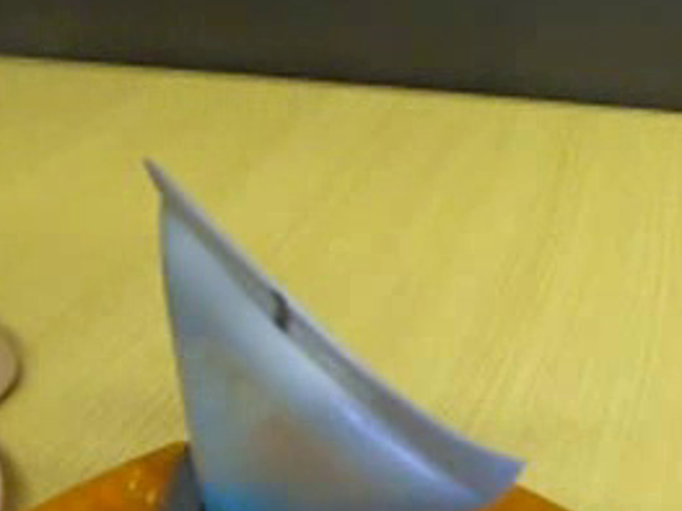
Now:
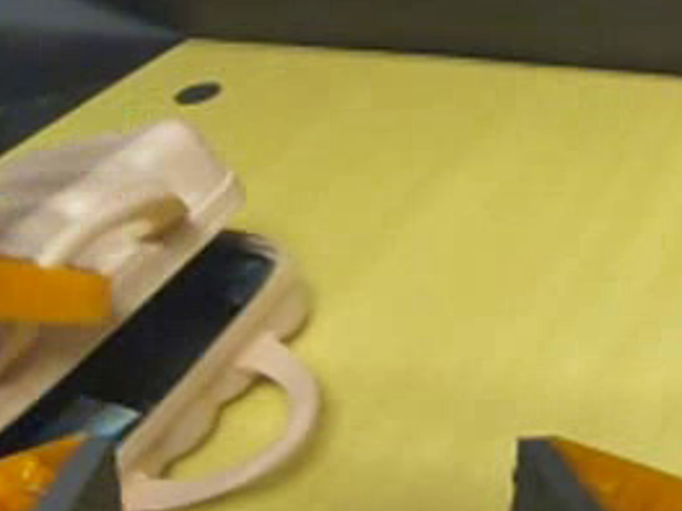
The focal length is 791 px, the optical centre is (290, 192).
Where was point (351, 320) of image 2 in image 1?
[68, 385]
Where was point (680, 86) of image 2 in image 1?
[500, 101]
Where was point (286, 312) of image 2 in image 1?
out of view
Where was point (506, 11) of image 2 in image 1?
[292, 12]
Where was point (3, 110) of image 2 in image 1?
out of view
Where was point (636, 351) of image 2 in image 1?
[453, 423]
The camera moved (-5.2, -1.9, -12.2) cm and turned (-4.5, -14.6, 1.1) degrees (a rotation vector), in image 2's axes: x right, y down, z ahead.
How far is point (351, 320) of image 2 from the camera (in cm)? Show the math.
Match in image 1: (68, 385)
Lens distortion: too large to triangulate
Estimated depth ≈ 53.9 cm
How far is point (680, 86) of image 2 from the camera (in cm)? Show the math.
Match in image 1: (500, 101)
Lens distortion: too large to triangulate
Estimated depth ≈ 65.3 cm
